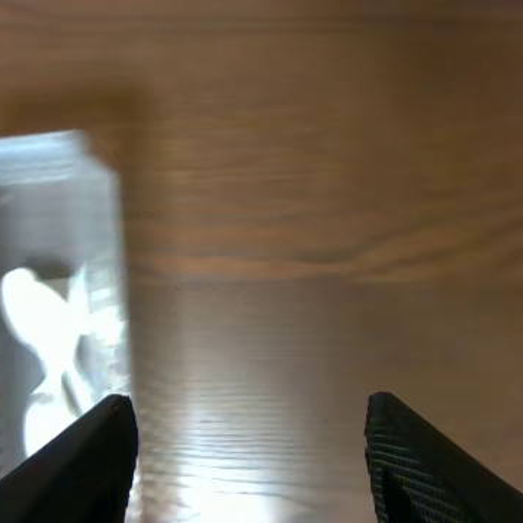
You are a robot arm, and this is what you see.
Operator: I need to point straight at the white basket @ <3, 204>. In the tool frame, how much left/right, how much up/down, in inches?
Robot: left by 7.6 in and down by 1.8 in
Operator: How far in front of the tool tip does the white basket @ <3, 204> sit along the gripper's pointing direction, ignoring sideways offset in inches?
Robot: 11.3 in
